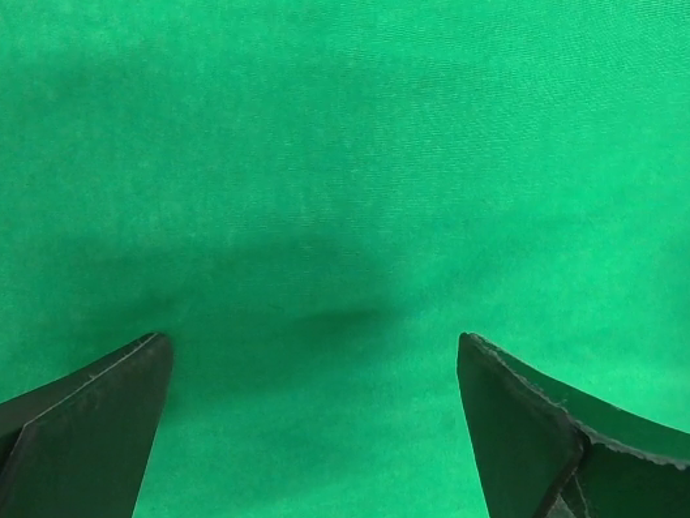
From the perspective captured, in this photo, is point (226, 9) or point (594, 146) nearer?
point (226, 9)

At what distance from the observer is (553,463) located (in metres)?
0.084

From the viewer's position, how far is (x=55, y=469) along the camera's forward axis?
86 millimetres

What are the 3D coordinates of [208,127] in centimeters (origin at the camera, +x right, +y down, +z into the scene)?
(-3.7, -3.6, 13.7)

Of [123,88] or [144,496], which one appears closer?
[123,88]

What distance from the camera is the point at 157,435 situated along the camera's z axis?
0.156 meters

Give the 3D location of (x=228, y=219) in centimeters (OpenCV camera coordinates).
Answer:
(-3.3, -1.1, 14.6)

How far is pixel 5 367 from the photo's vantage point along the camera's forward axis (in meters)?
0.136

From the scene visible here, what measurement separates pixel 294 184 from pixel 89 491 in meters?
0.092

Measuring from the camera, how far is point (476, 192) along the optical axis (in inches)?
6.76

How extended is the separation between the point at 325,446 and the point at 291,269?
6.7cm

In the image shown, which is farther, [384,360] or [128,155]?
[384,360]

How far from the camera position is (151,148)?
0.134 m

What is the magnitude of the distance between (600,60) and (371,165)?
0.091m

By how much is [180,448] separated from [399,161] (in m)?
0.114

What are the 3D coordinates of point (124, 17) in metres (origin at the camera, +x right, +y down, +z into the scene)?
(-0.055, -0.060, 0.124)

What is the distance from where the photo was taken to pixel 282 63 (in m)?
0.139

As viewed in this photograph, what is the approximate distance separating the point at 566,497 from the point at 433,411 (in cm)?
11.2

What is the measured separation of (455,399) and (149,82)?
14.9cm

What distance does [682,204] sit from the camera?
20.6cm

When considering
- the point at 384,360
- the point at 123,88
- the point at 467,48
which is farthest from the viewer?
the point at 384,360

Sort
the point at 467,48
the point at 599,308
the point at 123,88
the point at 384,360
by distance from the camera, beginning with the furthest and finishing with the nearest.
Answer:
the point at 599,308
the point at 384,360
the point at 467,48
the point at 123,88

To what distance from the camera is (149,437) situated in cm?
13.1
